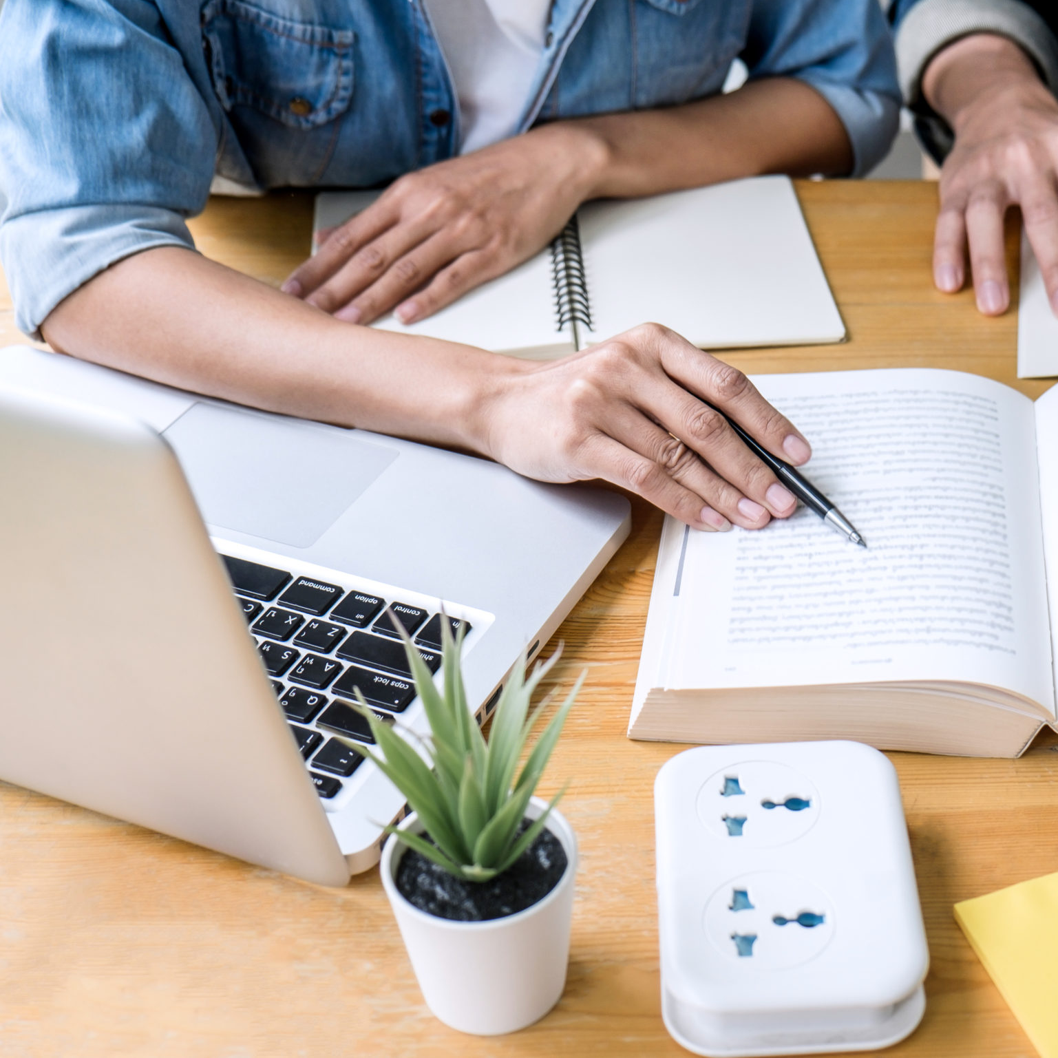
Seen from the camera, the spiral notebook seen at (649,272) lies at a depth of 948 millimetres.
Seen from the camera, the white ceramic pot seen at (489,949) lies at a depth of 560 millimetres.
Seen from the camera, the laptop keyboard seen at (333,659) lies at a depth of 682 millimetres.
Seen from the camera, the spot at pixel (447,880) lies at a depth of 567 millimetres.
